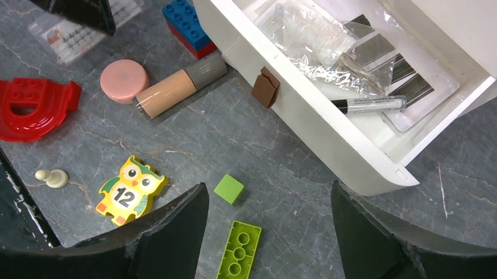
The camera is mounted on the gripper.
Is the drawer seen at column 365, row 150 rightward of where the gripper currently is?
yes

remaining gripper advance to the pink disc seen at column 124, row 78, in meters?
0.210m

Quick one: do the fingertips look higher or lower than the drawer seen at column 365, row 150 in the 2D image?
lower

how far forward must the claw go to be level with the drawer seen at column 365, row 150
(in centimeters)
5.0cm

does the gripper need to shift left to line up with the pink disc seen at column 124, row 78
yes

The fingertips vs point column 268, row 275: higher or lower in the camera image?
higher

